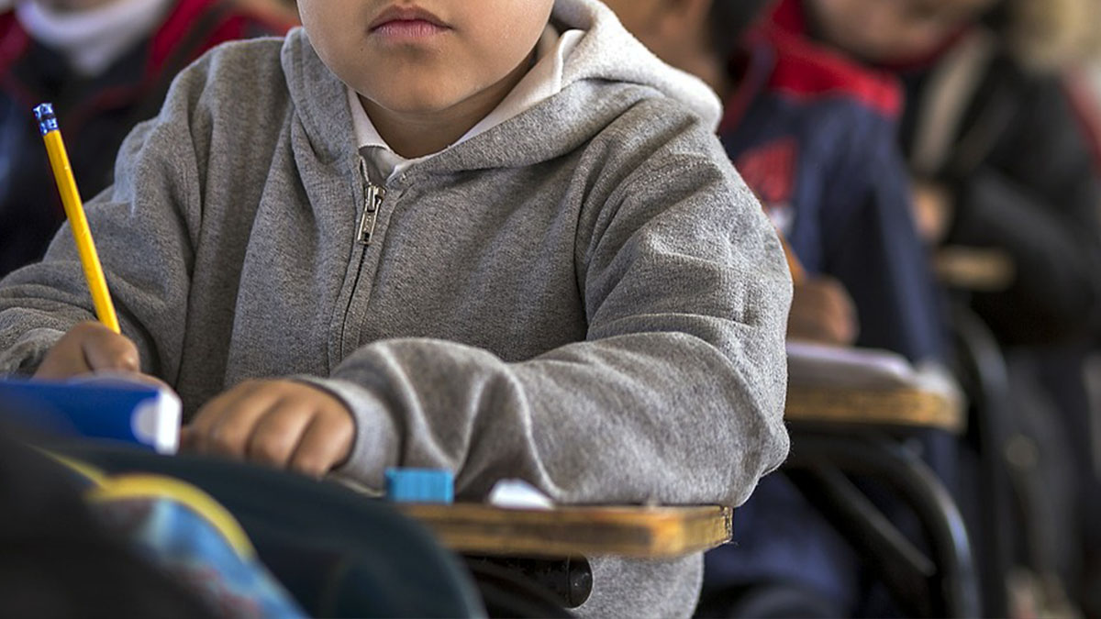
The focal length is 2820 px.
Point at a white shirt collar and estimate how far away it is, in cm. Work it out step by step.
Pixel: (506, 110)
Opposite edges: (362, 154), (583, 33)
Size in the image = √((583 - 362)² + (154 - 33)²) = 252 px
Physical size ≈ 14.5 cm
Distance = focal length · physical size / size in the image = 2820 · 14.5 / 252 = 162.3 cm
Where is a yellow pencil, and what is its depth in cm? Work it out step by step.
Pixel: (76, 216)
Opposite edges: (43, 104), (114, 330)
Size in the image = √((114 - 43)² + (330 - 104)²) = 237 px
Physical size ≈ 12.2 cm
Distance = focal length · physical size / size in the image = 2820 · 12.2 / 237 = 145.2 cm
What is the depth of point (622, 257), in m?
1.486
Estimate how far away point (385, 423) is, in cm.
123.9
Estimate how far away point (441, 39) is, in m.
1.529
